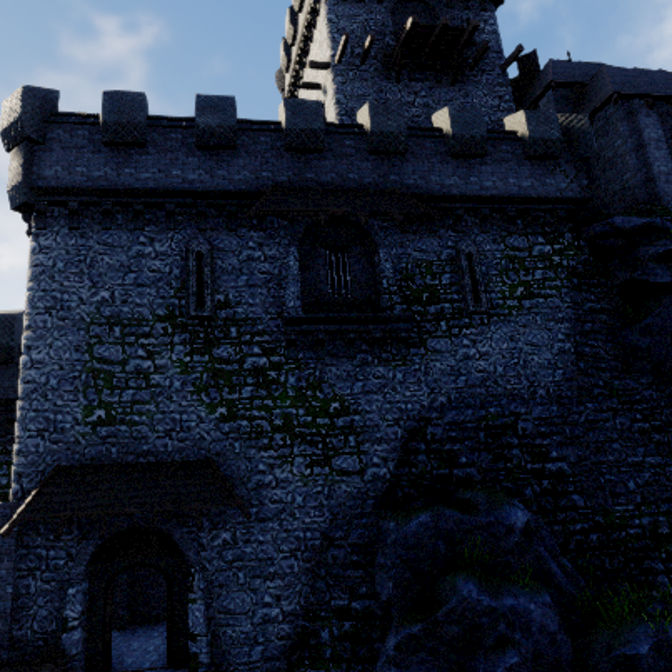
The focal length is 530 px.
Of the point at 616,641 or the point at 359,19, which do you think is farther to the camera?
the point at 359,19

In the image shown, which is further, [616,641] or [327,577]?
[327,577]

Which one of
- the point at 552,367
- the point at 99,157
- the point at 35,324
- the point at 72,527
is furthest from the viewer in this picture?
the point at 552,367

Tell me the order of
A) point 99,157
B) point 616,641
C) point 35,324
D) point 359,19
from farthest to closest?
1. point 359,19
2. point 99,157
3. point 35,324
4. point 616,641

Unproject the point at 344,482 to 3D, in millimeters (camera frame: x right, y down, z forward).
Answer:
(179, 4364, 16266)

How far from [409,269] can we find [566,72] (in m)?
16.2

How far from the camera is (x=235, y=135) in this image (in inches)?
682

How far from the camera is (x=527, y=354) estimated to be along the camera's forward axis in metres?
18.8

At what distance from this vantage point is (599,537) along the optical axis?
16.8 metres

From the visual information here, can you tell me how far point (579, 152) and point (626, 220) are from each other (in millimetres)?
3200

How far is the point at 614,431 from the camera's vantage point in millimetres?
18351

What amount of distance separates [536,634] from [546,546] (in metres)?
3.32

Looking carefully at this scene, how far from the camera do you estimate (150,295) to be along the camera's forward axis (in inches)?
636

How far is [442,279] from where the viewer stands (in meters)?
18.8

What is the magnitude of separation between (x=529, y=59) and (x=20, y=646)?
34.9 metres

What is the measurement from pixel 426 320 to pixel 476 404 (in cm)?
311

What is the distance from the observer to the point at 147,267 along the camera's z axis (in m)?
16.3

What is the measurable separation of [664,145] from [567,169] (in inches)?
185

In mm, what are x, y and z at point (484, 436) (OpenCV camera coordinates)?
(4521, 3075, 17300)

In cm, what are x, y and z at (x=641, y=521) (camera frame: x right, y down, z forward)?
(906, 552, 1734)

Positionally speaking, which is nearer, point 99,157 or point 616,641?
point 616,641

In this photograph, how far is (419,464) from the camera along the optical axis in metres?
16.8

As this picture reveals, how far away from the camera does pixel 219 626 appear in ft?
47.6
